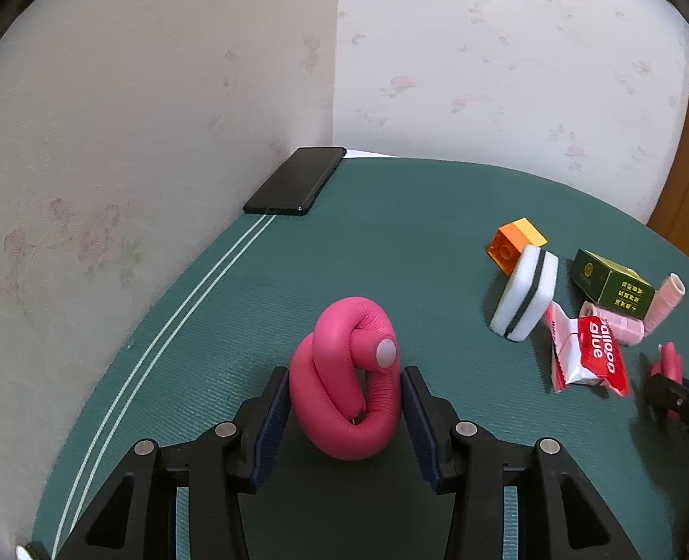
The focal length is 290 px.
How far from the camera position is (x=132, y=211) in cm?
15.8

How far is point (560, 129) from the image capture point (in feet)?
1.35

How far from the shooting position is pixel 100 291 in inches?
5.55

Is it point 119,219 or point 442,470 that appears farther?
point 119,219

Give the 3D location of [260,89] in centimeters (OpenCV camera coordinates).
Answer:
(-9.5, -21.7, 27.0)

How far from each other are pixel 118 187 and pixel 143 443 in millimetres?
161

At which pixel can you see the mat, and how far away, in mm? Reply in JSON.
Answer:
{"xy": [394, 230], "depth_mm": 258}

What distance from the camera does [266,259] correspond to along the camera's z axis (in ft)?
0.77

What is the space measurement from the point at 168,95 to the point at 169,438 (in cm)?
22.8

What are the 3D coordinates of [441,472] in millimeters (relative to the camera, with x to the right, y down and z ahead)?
(25, 49, 60)

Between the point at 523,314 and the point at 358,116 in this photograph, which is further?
the point at 358,116

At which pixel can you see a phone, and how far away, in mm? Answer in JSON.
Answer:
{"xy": [295, 181], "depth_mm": 323}

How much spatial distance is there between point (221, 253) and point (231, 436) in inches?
7.92

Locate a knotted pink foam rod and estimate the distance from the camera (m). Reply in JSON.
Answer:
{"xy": [347, 381], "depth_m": 0.103}

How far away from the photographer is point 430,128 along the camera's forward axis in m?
0.51

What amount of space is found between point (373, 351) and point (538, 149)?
60.7 centimetres

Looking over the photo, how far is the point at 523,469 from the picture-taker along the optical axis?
5.6 centimetres

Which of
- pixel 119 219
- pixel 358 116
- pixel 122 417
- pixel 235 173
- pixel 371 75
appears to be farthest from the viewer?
pixel 358 116

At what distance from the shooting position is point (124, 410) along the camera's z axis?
0.13 meters

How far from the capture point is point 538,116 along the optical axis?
415 millimetres
